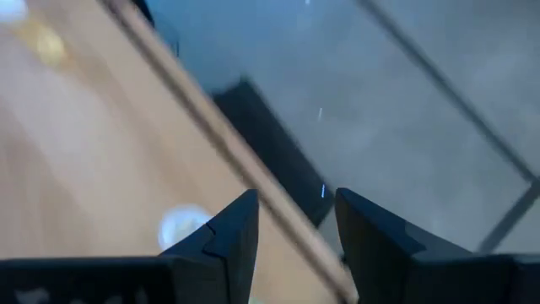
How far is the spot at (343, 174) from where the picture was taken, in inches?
I'd estimate 51.9 in.
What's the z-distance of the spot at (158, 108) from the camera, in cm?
Looks like 25.7 cm.
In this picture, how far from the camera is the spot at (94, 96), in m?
The depth is 0.251 m.
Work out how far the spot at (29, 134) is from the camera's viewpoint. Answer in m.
That's 0.233 m.
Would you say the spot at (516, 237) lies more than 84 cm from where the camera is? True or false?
True.
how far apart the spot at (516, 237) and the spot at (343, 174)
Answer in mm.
Straight line: 966 mm.
